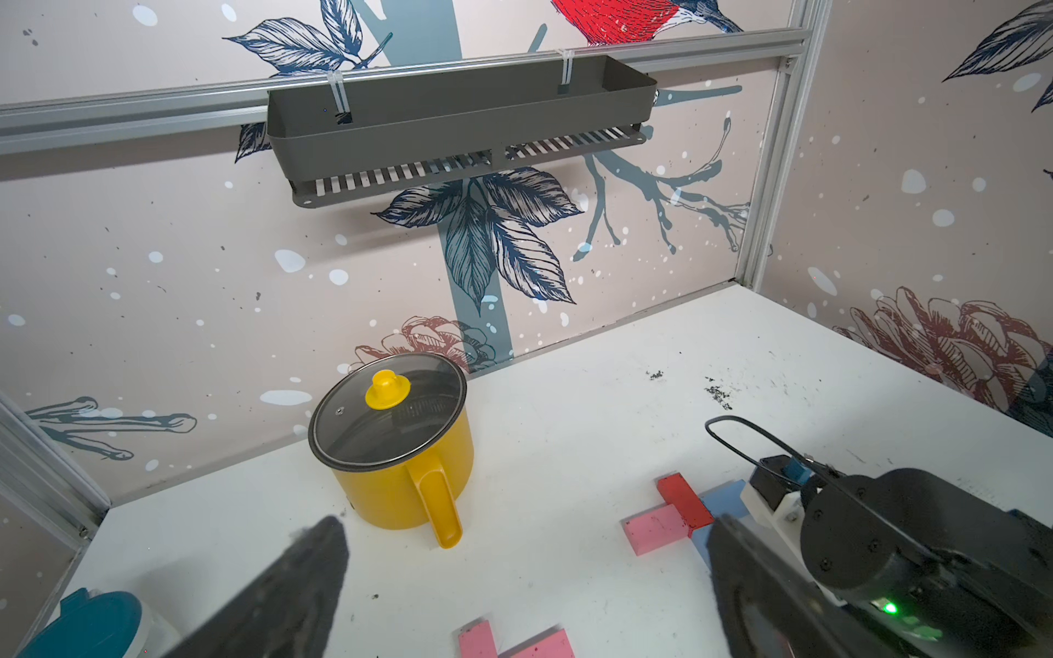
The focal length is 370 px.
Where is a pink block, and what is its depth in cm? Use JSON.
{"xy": [656, 528], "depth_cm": 38.8}
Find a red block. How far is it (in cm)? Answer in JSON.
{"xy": [678, 494], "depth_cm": 41.5}
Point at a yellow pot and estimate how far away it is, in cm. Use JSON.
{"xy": [389, 432], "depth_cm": 37.8}
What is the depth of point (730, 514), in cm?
39.4
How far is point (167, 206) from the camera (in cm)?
42.0
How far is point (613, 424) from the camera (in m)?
0.526
